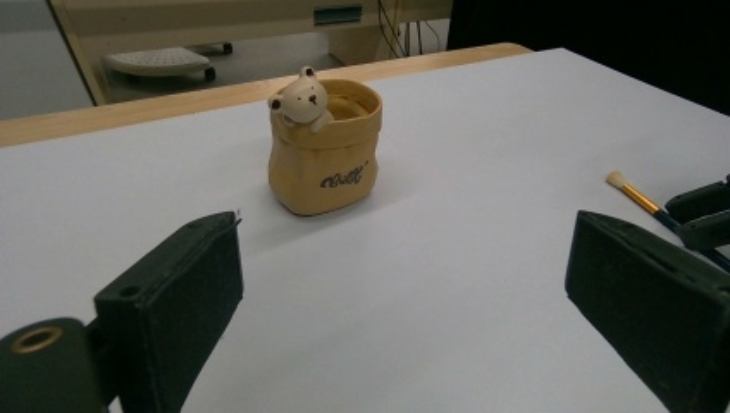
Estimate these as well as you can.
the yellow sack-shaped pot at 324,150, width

7.3 cm

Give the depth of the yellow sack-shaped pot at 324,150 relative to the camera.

24.5 cm

